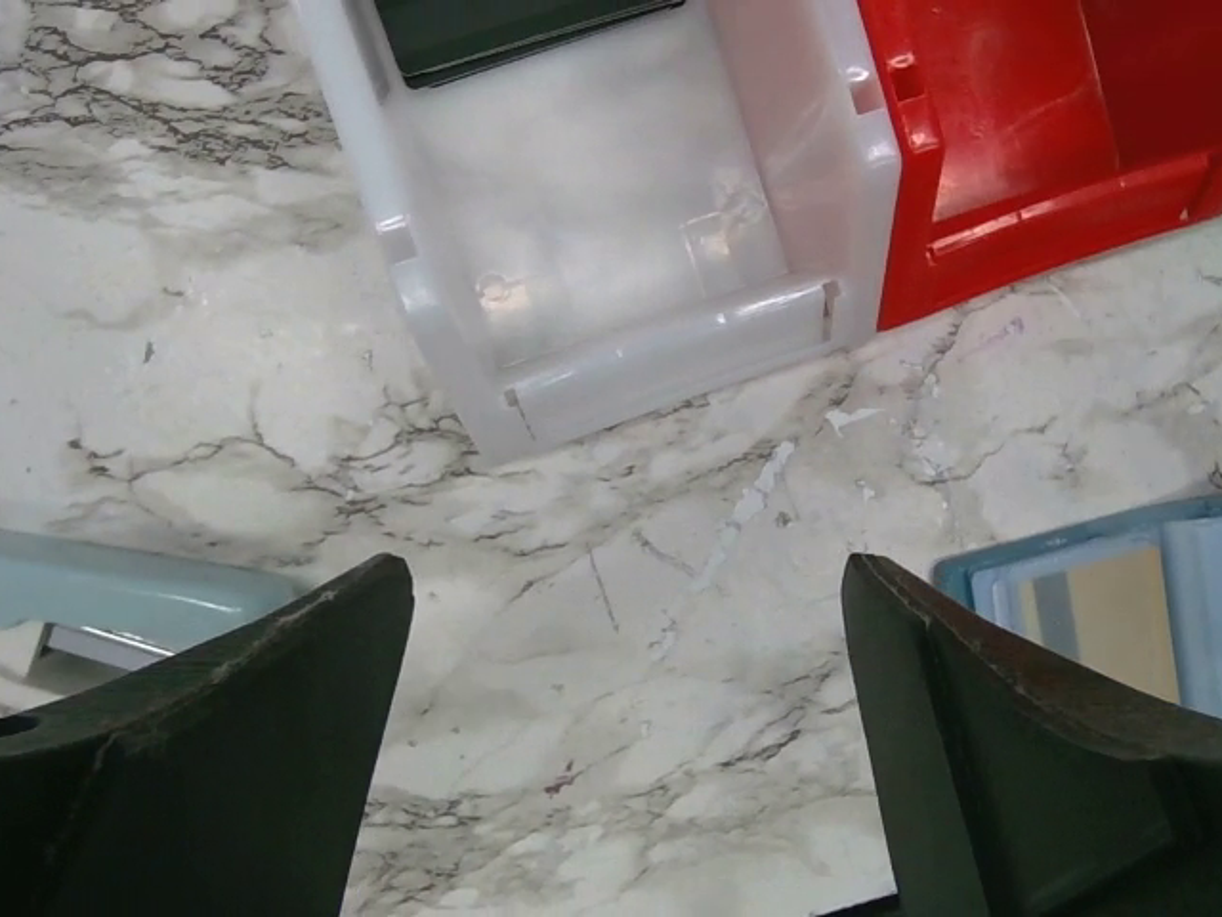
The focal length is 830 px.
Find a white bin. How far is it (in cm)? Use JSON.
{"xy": [631, 191], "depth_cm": 26.1}
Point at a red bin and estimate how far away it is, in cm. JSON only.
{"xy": [1093, 113], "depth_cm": 27.5}
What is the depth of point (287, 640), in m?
0.10
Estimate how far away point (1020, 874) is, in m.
0.08
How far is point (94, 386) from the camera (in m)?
0.25
